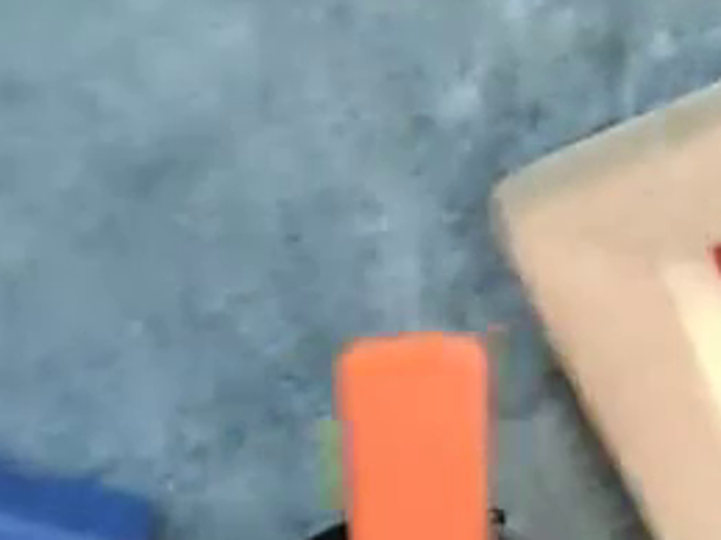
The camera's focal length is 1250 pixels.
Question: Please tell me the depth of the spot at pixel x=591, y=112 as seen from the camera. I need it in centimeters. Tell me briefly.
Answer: From the viewpoint of this photo, the spot at pixel x=591, y=112 is 10.3 centimeters away.

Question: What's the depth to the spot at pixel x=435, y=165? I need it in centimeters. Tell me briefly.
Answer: The camera sees the spot at pixel x=435, y=165 at a depth of 10.7 centimeters.

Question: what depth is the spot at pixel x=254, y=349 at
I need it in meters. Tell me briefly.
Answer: The depth of the spot at pixel x=254, y=349 is 0.118 meters.

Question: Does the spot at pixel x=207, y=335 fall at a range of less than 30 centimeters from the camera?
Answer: yes

